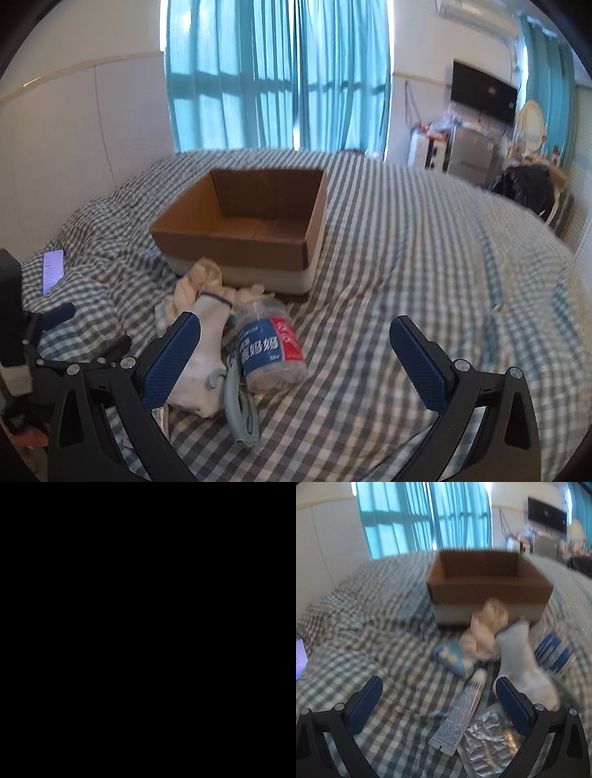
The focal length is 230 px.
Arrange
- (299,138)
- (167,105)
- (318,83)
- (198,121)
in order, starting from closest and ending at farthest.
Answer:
(167,105), (198,121), (318,83), (299,138)

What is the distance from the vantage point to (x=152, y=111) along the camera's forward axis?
65.0cm

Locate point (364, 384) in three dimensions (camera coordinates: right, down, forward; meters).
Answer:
(0.067, 0.129, 0.185)

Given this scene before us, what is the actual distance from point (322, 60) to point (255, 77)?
3.244ft

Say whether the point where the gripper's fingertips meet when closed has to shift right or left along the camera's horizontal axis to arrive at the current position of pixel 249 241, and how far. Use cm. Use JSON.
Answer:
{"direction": "left", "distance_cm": 4.9}

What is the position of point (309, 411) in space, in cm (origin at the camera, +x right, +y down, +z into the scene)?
(1.3, 15.1, 17.2)

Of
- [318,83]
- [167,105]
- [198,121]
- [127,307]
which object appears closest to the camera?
[127,307]

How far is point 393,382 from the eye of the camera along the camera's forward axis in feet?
0.615

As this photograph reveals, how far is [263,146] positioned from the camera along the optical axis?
154.9 centimetres

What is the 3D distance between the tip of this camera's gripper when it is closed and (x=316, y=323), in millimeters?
149

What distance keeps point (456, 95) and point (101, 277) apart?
8.080 ft

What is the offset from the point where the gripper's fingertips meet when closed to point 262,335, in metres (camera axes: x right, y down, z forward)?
(-0.031, 0.043, 0.070)

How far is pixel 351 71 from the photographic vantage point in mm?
1682

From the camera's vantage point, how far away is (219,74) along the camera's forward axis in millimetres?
955

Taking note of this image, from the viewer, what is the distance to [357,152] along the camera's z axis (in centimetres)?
211.4

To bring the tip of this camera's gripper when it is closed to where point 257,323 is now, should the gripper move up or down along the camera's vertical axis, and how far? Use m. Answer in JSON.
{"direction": "down", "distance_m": 0.035}

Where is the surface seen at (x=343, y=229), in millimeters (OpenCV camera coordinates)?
(86, -35, 404)

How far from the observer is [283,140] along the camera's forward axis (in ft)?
6.327

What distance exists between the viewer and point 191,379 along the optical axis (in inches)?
6.42

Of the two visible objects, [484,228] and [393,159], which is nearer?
[484,228]

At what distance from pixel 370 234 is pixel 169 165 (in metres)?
0.713

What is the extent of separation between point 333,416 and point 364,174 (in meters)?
0.525

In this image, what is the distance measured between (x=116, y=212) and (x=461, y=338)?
779 millimetres

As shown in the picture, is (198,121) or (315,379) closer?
(315,379)

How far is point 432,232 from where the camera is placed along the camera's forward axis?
362 mm

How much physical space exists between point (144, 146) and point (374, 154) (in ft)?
6.910

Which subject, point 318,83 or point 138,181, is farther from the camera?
point 318,83
